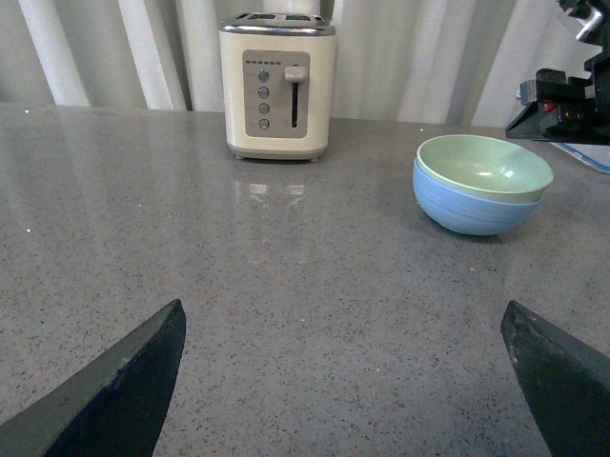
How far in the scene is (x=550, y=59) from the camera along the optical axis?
0.706 meters

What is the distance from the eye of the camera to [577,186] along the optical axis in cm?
53.7

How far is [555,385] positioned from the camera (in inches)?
3.22

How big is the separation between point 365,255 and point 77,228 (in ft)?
0.996

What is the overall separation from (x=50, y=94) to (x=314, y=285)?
0.805 m

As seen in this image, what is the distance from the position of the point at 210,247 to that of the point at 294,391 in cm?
18.4

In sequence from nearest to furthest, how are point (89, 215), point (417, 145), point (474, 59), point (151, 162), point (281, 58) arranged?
point (89, 215) < point (281, 58) < point (151, 162) < point (417, 145) < point (474, 59)

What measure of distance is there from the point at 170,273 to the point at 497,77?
2.278 ft

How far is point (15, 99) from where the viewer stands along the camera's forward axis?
812mm

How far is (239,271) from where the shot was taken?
347 mm

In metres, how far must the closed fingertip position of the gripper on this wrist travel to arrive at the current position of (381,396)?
0.168

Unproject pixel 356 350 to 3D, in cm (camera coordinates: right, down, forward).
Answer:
(3.8, 8.4, 27.3)

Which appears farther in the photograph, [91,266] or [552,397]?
[91,266]

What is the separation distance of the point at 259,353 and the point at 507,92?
721 millimetres

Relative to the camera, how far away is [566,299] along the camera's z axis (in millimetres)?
329

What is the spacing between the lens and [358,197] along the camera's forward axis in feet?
1.578

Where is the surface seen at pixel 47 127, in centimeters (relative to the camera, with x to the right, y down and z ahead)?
(-46.9, -19.6, 68.7)

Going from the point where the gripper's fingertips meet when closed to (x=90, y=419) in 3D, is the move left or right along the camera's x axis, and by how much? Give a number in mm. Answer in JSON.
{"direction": "left", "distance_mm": 45}

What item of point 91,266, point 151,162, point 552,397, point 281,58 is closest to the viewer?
point 552,397

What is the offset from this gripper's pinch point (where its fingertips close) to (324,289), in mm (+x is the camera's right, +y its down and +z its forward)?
(8, 27, 228)

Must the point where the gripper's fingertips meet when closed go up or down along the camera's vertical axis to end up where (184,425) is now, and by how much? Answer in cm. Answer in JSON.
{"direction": "down", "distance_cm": 9.1}

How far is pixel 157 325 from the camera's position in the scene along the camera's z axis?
86mm

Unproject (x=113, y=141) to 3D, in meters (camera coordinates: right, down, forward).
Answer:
(-0.320, -0.156, 0.635)

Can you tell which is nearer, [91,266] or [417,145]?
[91,266]

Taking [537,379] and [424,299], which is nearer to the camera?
[537,379]

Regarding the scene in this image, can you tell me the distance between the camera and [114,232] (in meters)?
0.397

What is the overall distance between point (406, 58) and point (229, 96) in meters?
0.386
